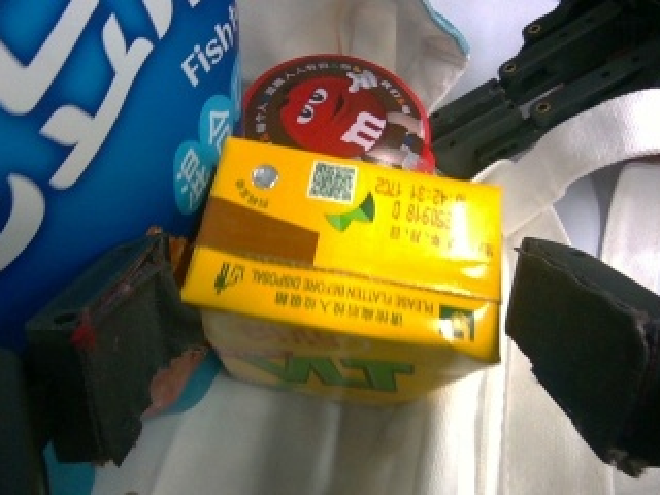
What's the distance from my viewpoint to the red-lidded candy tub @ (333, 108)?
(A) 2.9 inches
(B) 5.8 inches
(B)
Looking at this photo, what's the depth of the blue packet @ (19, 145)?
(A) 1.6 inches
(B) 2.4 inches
(B)
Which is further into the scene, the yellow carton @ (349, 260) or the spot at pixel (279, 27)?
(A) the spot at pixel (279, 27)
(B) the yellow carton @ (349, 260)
(A)
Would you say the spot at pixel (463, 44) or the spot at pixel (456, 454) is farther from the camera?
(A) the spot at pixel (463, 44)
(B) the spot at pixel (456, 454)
(A)
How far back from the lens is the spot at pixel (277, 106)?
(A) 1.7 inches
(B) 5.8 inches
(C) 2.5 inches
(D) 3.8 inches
(B)
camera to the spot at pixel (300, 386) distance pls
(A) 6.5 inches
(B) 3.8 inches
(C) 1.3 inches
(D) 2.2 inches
(A)
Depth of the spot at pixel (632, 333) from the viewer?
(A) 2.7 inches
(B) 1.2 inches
(A)
